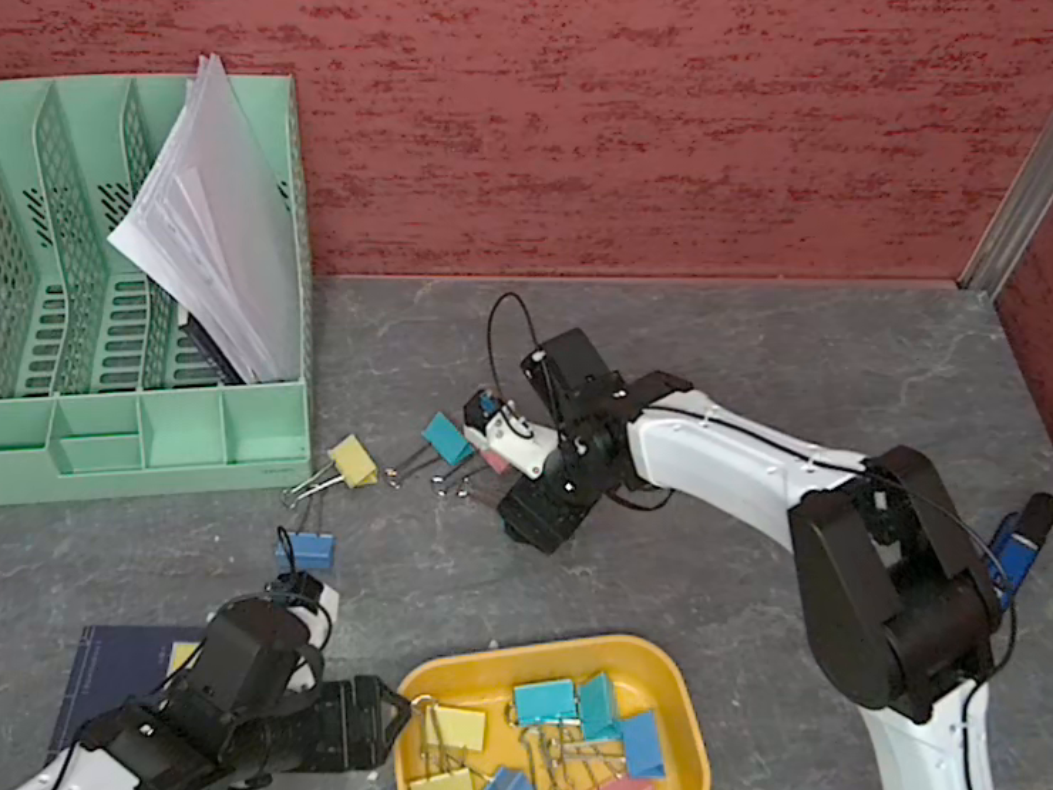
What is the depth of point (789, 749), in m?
0.888
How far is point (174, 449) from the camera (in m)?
1.039
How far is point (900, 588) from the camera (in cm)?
57.3
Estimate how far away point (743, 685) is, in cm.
92.4
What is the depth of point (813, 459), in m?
0.623
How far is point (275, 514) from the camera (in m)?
1.031
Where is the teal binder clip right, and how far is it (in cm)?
(599, 695), 88.6 cm
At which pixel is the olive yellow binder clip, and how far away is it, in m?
(451, 729), 0.867 m
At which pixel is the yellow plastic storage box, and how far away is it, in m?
(549, 750), 0.878 m
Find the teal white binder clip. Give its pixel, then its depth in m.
(537, 705), 0.891 m
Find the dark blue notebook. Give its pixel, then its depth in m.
(121, 662), 0.928 m
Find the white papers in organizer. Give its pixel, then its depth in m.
(212, 218), 0.958 m
